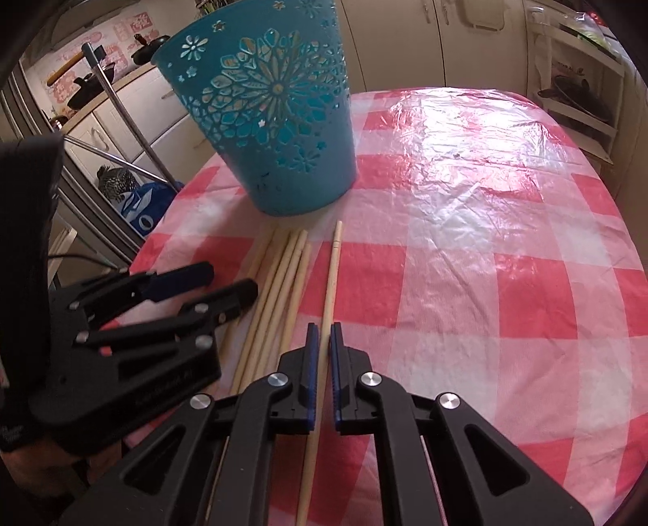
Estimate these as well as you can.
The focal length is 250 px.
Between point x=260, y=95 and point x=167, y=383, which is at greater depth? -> Point x=260, y=95.
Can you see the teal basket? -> Yes.
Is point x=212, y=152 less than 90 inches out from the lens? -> Yes.
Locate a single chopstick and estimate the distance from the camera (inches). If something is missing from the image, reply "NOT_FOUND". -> x=330, y=279, 5.9 inches
